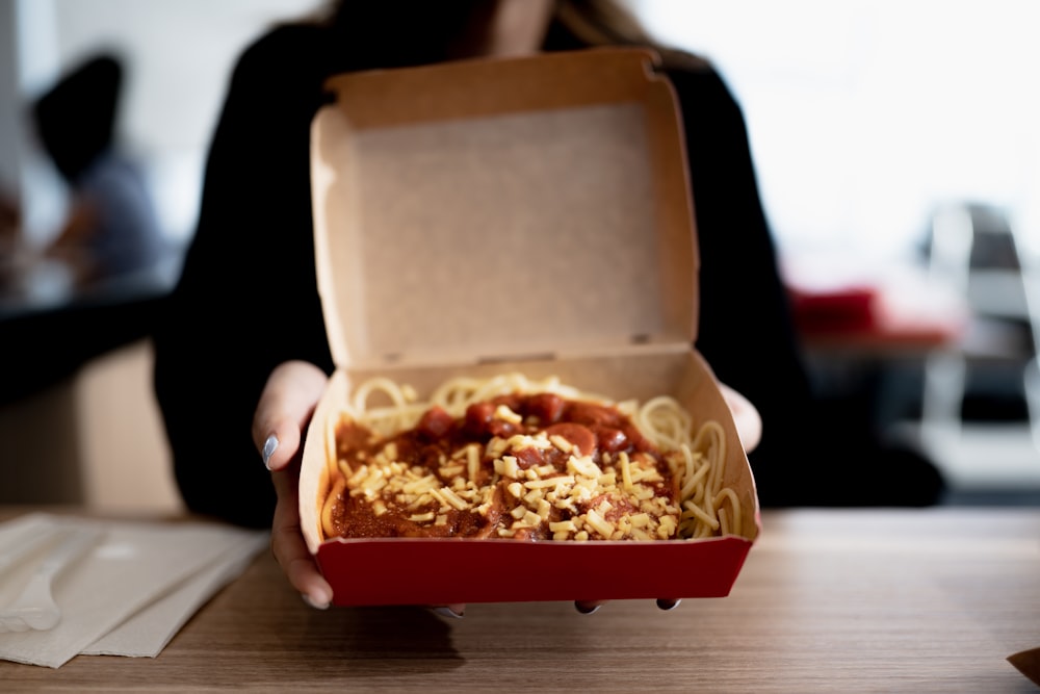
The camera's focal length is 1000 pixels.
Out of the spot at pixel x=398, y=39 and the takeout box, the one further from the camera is the spot at pixel x=398, y=39.
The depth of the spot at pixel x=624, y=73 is 13.9 inches.
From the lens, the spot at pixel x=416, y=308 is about 14.8 inches away.
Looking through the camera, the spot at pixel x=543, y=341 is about 14.8 inches away.
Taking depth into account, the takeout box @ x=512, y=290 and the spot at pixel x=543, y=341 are 0.9 inches apart.
